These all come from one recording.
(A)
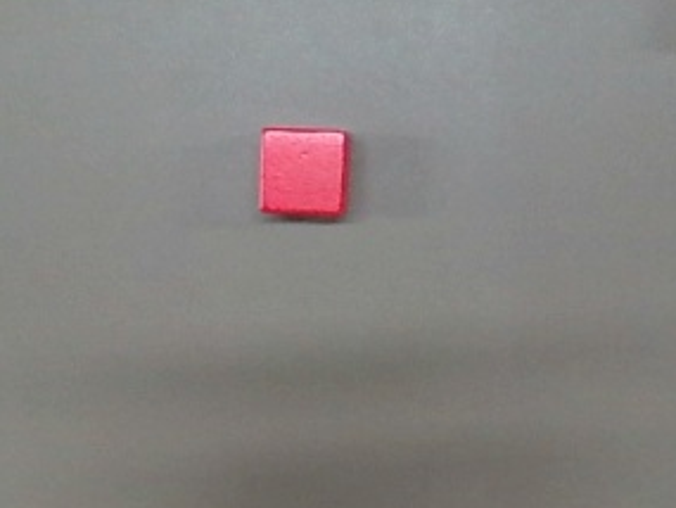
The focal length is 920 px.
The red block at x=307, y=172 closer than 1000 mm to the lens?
Yes
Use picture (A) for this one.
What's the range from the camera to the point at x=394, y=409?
595 mm
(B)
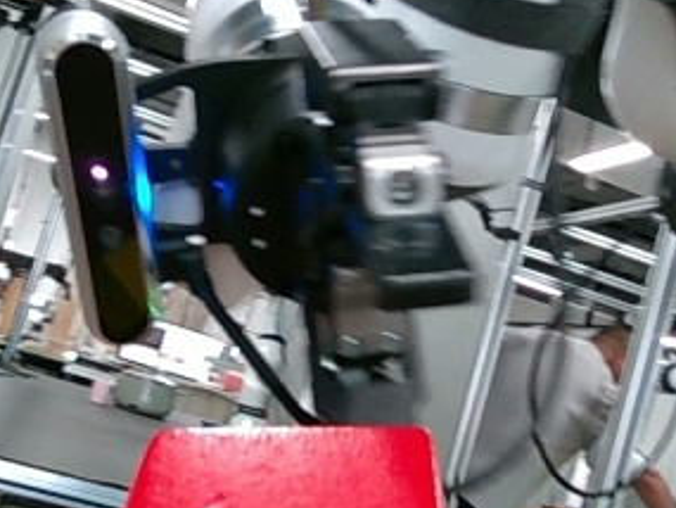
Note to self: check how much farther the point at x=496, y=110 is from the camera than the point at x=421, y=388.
152 mm
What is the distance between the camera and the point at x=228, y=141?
319 mm
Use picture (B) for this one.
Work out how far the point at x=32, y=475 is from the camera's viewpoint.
1870 mm
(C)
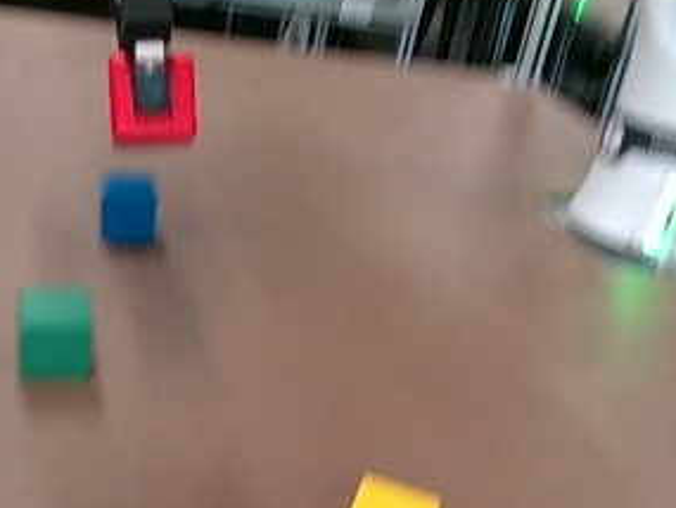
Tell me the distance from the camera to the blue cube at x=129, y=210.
859 mm
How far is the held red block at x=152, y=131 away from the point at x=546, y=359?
401 mm
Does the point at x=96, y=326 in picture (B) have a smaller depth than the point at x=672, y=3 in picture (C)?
Yes
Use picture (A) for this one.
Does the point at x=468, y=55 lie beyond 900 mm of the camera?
No
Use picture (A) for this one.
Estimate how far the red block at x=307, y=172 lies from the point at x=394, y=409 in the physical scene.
170 mm
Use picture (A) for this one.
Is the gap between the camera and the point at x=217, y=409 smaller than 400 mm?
No
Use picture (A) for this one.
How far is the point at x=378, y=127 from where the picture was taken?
572 mm
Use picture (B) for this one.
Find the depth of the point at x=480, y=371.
2085 mm
